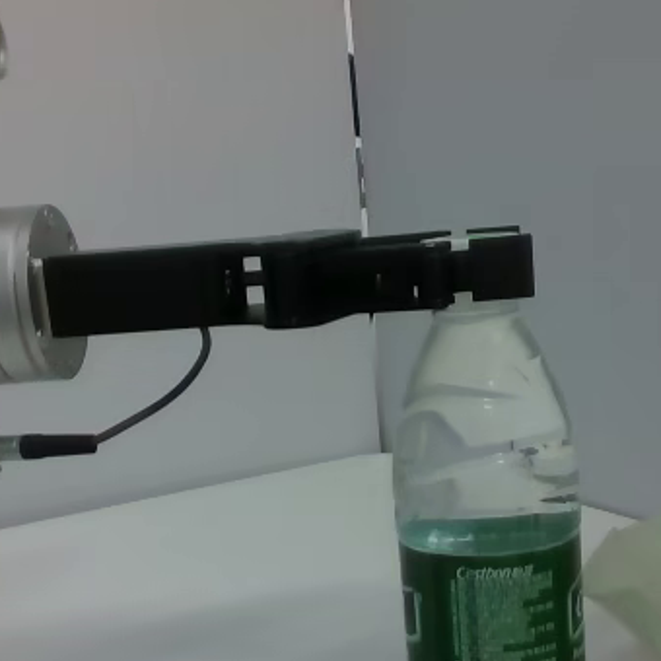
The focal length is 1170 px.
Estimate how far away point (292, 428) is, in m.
0.861
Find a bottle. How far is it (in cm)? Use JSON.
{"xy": [485, 465], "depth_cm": 35.4}
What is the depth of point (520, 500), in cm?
35.5
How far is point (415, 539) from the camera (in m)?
0.366
